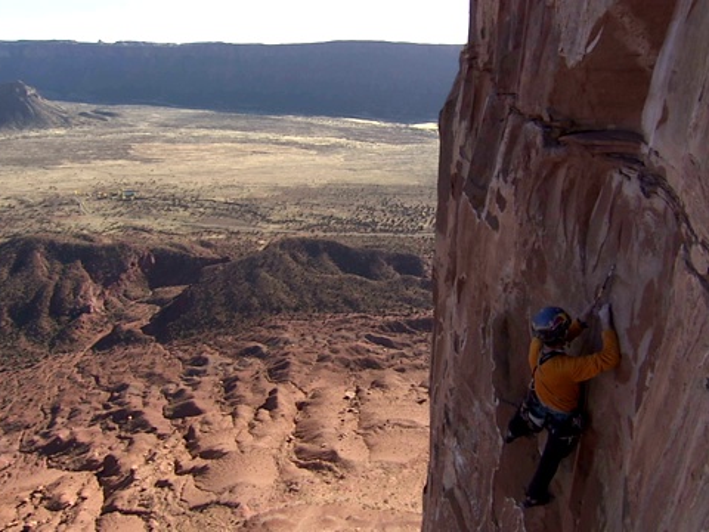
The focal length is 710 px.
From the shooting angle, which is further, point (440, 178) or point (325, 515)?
point (325, 515)

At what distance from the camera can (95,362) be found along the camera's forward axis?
28.2 m

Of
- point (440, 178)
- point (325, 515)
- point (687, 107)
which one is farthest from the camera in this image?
point (325, 515)

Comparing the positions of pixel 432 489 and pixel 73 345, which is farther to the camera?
pixel 73 345

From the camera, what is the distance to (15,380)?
27.0 m

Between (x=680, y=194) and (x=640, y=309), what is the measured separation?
0.84m

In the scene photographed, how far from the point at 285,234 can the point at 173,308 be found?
1513 centimetres

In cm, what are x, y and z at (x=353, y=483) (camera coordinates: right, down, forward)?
(-1, 546, 1789)

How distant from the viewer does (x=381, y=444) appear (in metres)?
19.8

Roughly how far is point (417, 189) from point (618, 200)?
5769 cm

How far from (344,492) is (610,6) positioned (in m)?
14.4

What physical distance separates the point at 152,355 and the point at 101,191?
38.5 metres

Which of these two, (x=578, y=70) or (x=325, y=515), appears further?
(x=325, y=515)

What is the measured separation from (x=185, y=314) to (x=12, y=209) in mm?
31874

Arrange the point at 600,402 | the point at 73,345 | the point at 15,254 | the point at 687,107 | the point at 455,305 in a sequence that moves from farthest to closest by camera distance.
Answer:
the point at 15,254, the point at 73,345, the point at 455,305, the point at 600,402, the point at 687,107

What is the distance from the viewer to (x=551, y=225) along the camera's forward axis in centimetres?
652

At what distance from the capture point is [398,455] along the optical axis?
1917cm

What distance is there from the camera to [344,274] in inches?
1384

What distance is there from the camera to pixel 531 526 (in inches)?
262

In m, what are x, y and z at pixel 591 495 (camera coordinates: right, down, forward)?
(1.87, 1.81, 5.57)

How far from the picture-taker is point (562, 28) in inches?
252

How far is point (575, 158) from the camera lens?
6.19 metres

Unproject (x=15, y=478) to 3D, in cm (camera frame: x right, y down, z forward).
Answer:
(-931, 583, 1995)
